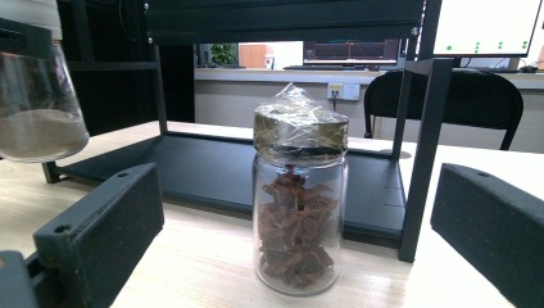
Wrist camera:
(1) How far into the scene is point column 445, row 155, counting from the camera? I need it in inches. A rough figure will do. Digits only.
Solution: 21
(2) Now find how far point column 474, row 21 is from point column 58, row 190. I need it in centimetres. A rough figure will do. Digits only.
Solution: 217
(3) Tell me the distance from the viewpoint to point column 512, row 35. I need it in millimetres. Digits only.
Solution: 1636
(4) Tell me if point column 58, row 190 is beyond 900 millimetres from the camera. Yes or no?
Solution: no
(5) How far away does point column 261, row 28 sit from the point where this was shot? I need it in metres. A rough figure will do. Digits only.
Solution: 0.45
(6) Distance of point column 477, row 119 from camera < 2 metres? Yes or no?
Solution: yes
